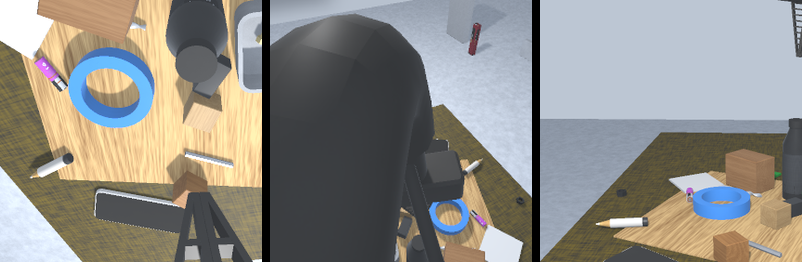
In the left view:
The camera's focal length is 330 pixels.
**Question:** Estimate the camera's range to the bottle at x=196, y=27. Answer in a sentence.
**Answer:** The estimated depth of the bottle at x=196, y=27 from the camera is 23.8 centimeters.

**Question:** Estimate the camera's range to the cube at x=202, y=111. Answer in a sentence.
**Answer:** The estimated depth of the cube at x=202, y=111 from the camera is 39.9 centimeters.

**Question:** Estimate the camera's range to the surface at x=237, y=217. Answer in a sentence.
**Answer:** The estimated depth of the surface at x=237, y=217 from the camera is 57.7 centimeters.

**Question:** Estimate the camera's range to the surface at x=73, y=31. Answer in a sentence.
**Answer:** The estimated depth of the surface at x=73, y=31 from the camera is 39.9 centimeters.

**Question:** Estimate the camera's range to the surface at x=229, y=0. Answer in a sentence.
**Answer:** The estimated depth of the surface at x=229, y=0 from the camera is 34.3 centimeters.

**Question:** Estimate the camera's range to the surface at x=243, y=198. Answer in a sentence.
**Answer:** The estimated depth of the surface at x=243, y=198 from the camera is 54.3 centimeters.

